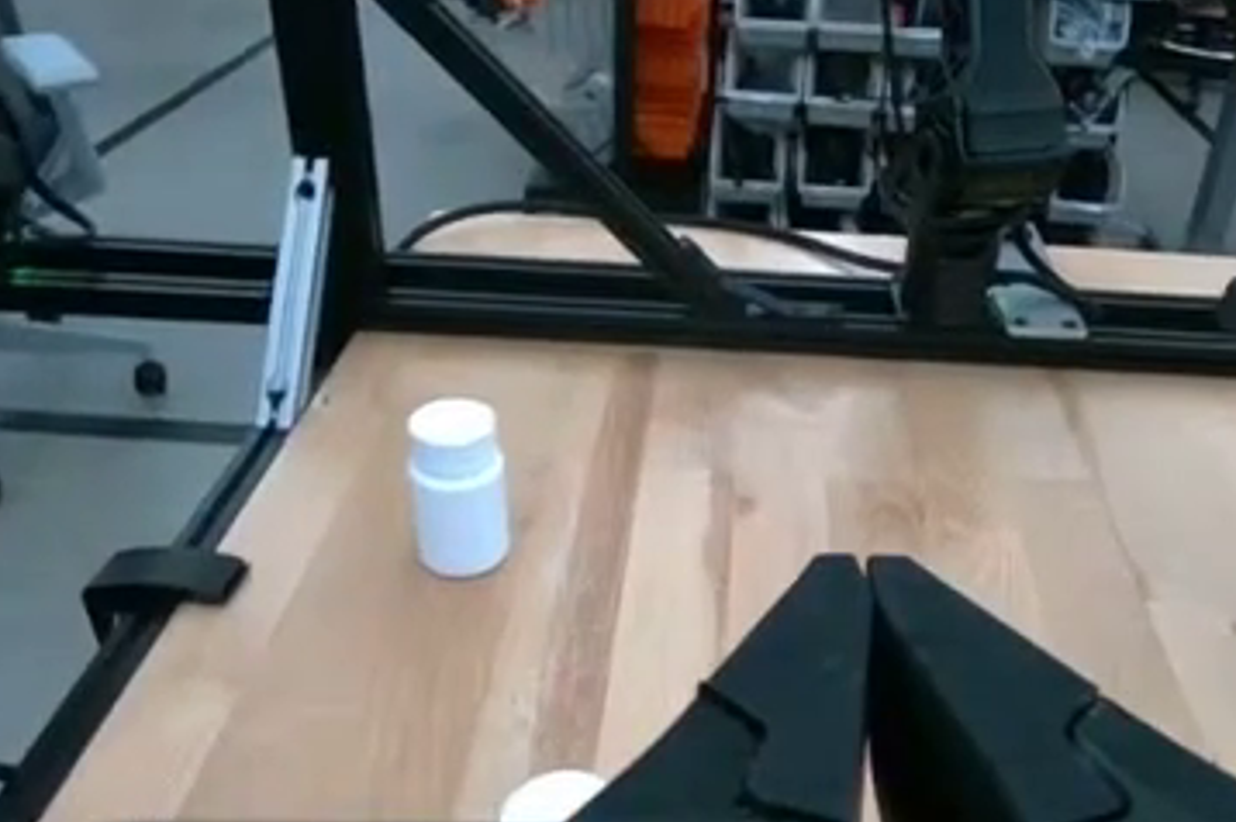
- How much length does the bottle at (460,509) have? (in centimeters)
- Taking its longest dimension, the bottle at (460,509) measures about 7.7 centimetres.
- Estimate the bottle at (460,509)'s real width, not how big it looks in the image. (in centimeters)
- To grasp the bottle at (460,509), the gripper must open about 4.0 centimetres.
